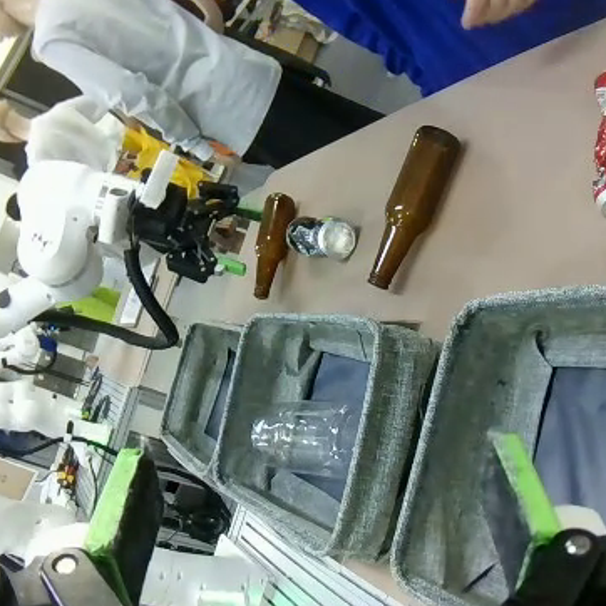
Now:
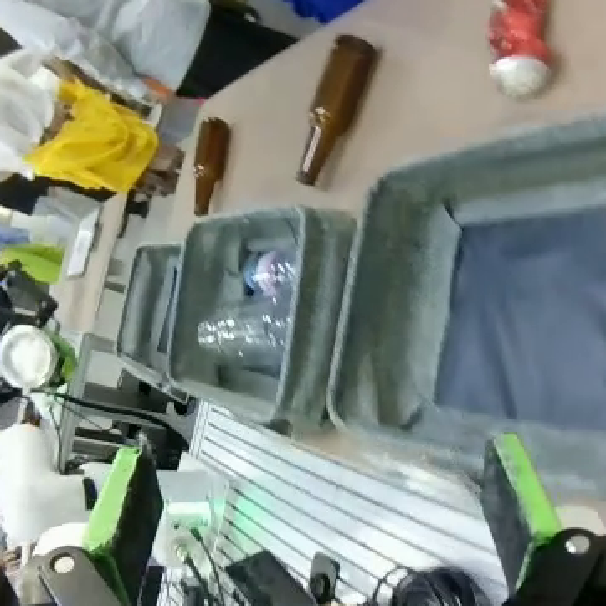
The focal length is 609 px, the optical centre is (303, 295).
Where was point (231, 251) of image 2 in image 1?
[292, 349]
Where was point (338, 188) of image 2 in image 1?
[413, 293]
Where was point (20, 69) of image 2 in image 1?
[86, 113]
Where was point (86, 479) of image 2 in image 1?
hidden
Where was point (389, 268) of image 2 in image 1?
[468, 407]
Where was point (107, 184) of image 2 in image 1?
hidden
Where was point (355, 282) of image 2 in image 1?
[432, 423]
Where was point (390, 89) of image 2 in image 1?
[477, 190]
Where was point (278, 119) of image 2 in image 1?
[350, 205]
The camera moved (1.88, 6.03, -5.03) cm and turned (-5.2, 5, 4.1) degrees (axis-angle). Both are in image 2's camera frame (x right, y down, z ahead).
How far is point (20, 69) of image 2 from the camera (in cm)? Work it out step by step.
Same point in image 1: (86, 113)
Lens distortion: too large to triangulate
Estimated depth ≈ 229.1 cm
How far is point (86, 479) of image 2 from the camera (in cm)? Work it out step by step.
Same point in image 1: hidden, so can't triangulate
Estimated depth ≈ 99.3 cm
